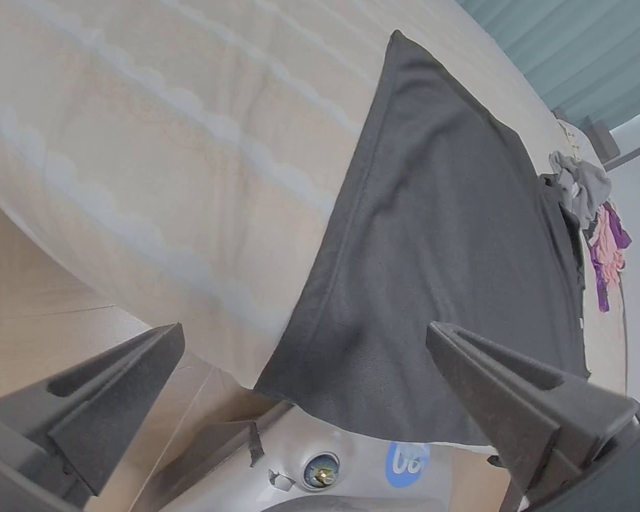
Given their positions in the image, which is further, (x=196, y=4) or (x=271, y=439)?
(x=271, y=439)

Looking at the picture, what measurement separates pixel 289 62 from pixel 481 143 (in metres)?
0.275

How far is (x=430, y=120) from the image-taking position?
0.825ft

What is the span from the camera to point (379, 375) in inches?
6.53

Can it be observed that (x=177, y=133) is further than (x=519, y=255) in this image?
No

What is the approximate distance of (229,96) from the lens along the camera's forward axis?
0.481 feet

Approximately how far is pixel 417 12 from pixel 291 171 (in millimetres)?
530

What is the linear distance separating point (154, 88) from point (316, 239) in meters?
0.137

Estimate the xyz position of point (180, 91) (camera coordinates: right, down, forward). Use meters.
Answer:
(-0.086, -0.097, 0.130)

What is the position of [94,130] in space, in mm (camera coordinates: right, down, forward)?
(-122, -62, 104)

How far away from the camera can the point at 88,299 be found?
16.21 inches

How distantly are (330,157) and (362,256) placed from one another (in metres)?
0.072

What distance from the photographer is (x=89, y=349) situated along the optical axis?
398 mm

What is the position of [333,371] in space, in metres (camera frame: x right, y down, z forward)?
(0.008, 0.067, 0.154)

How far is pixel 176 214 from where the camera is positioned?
4.89 inches

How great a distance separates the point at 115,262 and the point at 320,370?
0.409 feet

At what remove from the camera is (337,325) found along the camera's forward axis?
0.158m

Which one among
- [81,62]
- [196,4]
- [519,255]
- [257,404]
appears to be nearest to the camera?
[81,62]

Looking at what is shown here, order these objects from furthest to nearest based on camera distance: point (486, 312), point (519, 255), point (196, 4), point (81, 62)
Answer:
point (519, 255) → point (486, 312) → point (196, 4) → point (81, 62)

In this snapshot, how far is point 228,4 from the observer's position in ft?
0.522

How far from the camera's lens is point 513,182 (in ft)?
1.102

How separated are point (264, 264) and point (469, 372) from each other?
106 millimetres
